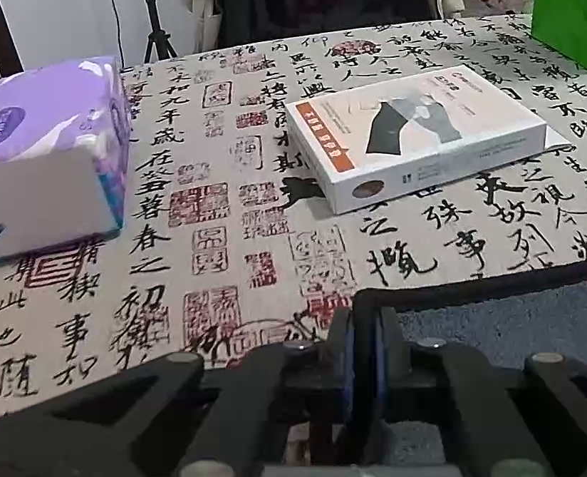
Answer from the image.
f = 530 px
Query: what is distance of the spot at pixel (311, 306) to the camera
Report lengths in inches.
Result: around 8.8 inches
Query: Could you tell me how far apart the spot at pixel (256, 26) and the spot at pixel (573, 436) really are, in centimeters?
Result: around 117.2 centimeters
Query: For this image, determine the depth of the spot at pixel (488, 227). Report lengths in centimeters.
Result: around 24.5 centimeters
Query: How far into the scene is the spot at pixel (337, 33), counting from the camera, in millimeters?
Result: around 479 millimeters
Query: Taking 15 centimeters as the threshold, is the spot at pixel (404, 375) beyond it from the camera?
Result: nope
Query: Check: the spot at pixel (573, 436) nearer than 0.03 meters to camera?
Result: nope
